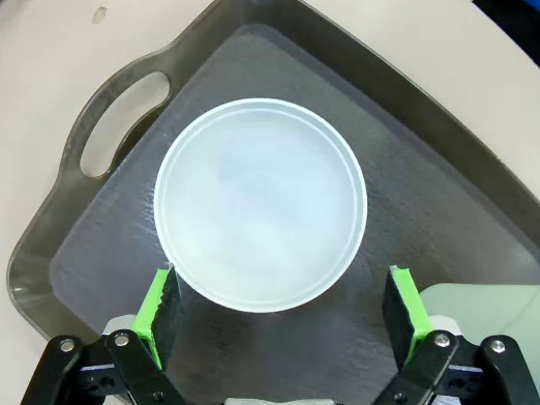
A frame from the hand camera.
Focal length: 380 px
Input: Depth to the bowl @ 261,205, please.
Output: 23.9 cm
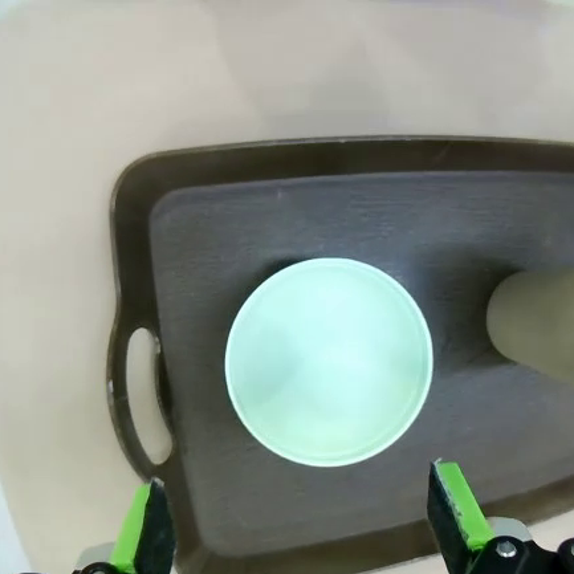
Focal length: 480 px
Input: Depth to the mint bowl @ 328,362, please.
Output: 30.3 cm
